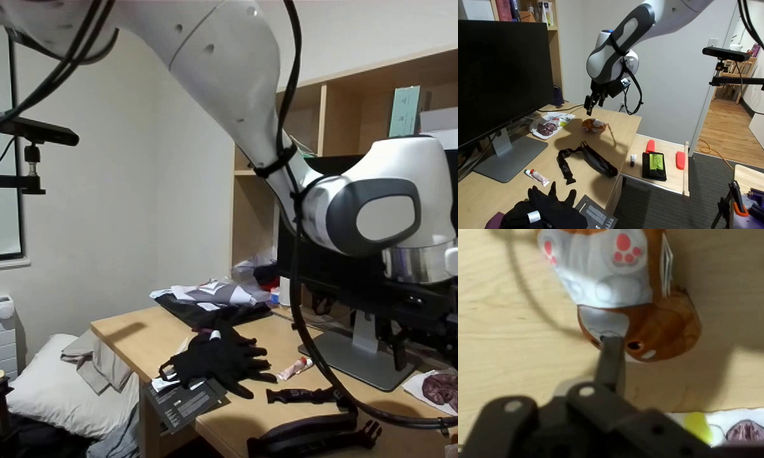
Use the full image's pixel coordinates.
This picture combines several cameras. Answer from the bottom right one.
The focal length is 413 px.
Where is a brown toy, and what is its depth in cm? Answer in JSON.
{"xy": [630, 288], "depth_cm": 26.1}
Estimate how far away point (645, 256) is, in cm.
25.1
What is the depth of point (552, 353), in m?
0.38
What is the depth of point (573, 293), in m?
0.28
